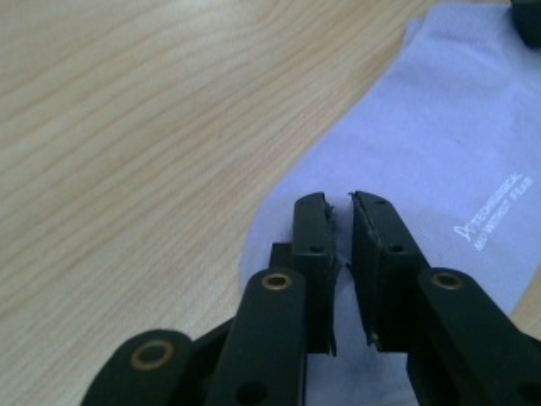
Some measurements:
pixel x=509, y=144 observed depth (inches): 4.6
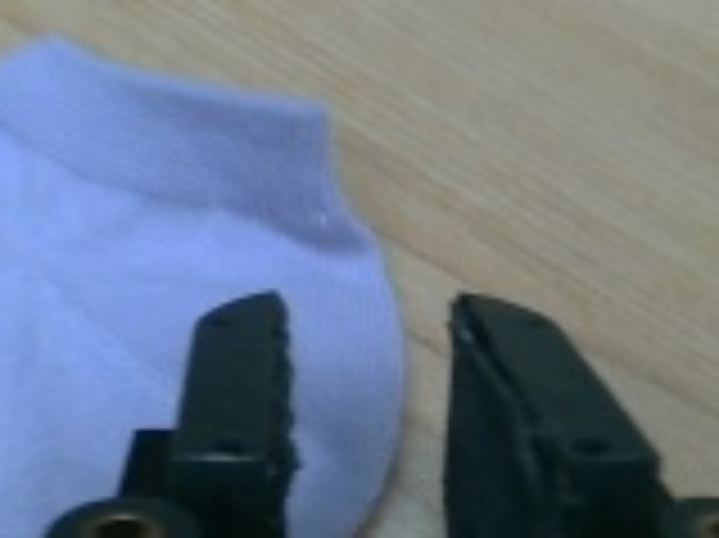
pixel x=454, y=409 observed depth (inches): 3.7
